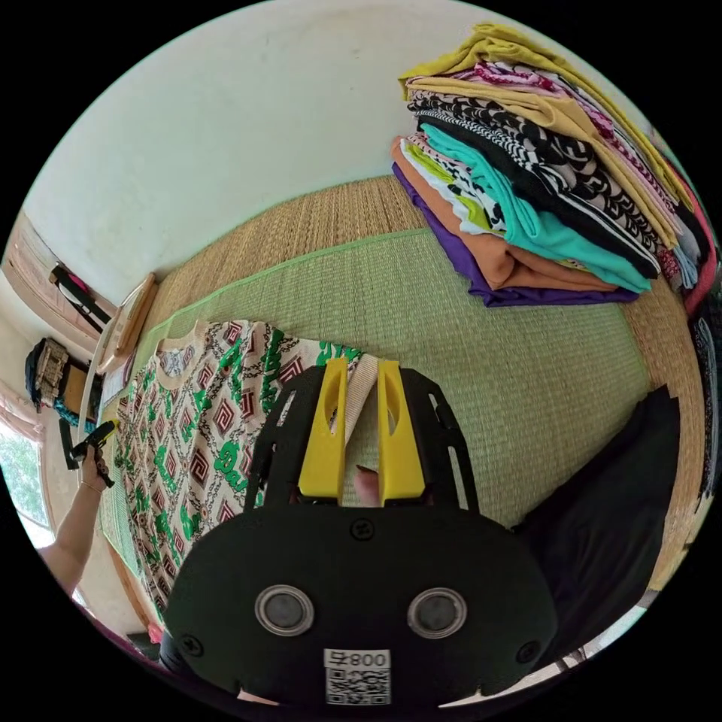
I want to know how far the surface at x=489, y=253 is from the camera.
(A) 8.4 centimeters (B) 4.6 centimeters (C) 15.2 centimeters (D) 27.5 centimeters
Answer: (C) 15.2 centimeters
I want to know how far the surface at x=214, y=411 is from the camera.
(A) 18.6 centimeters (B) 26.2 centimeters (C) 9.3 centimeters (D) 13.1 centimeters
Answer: (B) 26.2 centimeters
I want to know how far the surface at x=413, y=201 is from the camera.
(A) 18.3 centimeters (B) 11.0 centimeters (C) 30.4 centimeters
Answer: (C) 30.4 centimeters
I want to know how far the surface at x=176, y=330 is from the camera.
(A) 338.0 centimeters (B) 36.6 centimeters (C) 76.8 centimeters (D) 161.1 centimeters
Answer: (B) 36.6 centimeters
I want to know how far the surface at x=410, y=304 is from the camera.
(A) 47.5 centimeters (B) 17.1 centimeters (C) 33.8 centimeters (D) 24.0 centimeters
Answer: (D) 24.0 centimeters
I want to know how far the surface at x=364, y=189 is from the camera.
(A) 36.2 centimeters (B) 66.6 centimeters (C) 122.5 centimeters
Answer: (A) 36.2 centimeters
